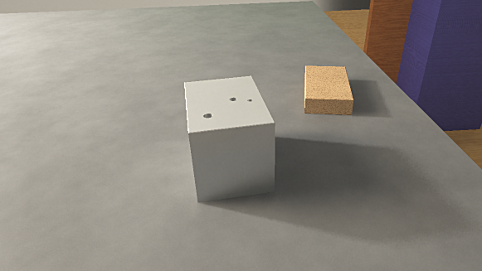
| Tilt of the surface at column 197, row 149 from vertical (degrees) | 0 |
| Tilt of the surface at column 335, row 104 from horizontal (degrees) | 89 |
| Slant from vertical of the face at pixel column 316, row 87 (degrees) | 90 |
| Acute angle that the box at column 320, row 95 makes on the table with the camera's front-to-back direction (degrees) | 10 |
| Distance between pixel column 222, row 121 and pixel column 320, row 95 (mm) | 191 |
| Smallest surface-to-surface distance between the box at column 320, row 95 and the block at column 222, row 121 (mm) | 80 |
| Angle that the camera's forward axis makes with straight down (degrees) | 58 |
